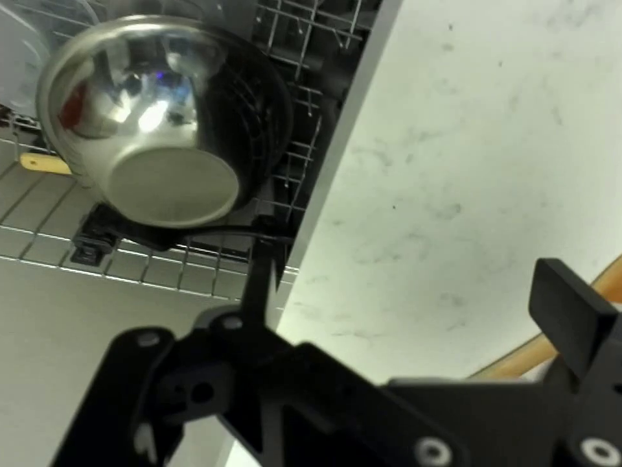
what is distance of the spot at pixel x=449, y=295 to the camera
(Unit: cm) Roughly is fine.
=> 30 centimeters
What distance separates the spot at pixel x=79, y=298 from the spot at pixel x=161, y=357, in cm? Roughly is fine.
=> 58 centimeters
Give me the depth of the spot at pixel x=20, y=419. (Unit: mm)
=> 523 millimeters
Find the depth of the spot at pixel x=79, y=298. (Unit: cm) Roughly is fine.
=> 61 centimeters
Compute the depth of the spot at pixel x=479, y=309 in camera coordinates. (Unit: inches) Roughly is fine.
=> 12 inches
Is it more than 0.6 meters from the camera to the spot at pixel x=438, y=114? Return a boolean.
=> false
